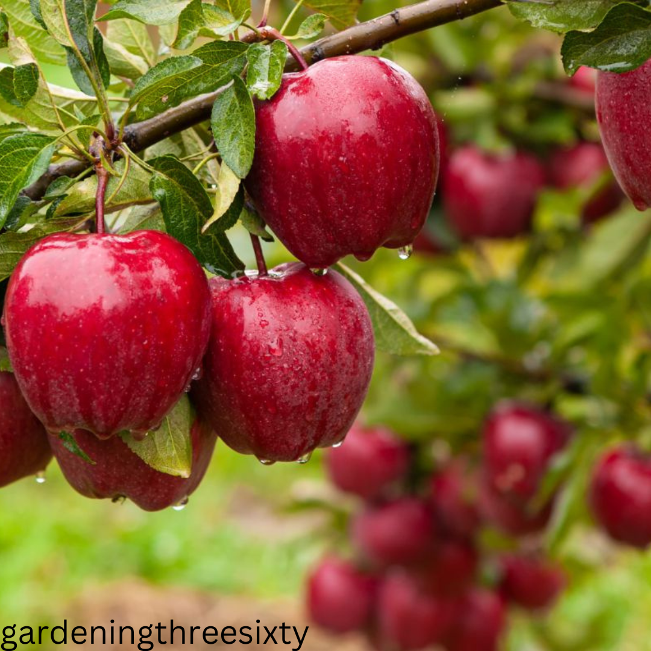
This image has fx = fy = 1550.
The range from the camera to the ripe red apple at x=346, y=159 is 56.2 centimeters.
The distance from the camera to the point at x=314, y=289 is 59.7 centimeters.
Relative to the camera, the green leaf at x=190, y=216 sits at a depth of 57.3 centimeters.
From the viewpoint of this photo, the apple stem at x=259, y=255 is 61.7 centimeters away.
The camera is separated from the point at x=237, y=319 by 58.5 centimeters.
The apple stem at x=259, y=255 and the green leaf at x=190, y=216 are 5.1 centimeters apart.
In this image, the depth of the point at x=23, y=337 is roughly 54.7 centimeters.
